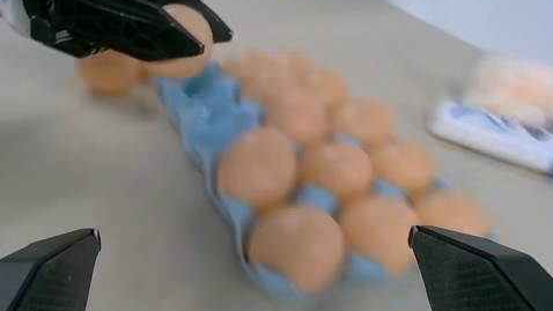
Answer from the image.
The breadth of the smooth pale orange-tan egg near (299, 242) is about 4 centimetres.
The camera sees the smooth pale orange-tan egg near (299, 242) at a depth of 20 centimetres.
